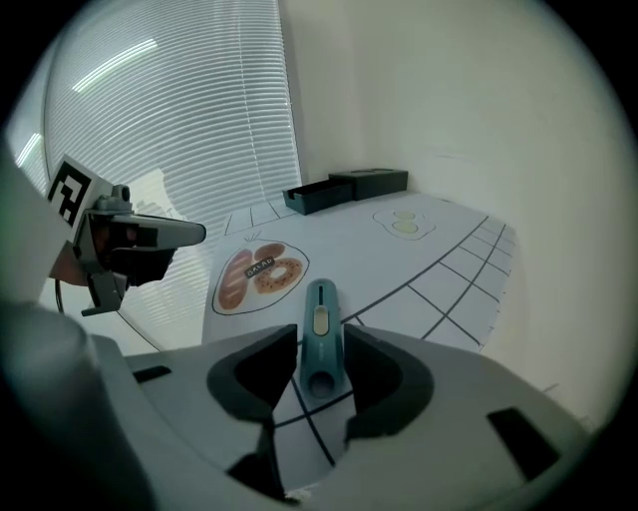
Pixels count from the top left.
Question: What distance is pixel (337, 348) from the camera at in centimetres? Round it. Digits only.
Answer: 9

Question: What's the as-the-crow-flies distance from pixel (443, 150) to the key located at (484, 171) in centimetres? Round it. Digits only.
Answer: not visible

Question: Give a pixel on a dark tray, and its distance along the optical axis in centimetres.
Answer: (344, 189), 37 centimetres

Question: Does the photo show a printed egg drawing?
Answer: yes

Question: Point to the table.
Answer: (419, 274)

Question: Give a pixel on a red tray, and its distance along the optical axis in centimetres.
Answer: not in this picture

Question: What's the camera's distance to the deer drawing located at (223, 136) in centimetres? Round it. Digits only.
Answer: not visible

